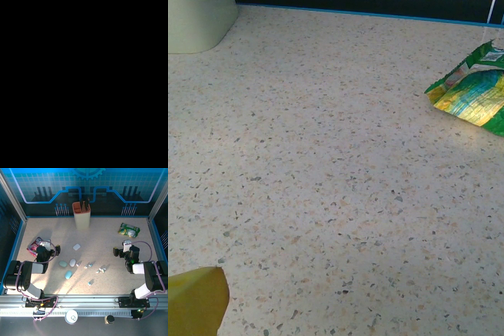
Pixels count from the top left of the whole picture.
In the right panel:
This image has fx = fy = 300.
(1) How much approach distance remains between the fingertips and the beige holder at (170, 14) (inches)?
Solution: 10.4 in forward.
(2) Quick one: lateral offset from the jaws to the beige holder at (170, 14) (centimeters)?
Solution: 20.2 cm to the left, roughly.
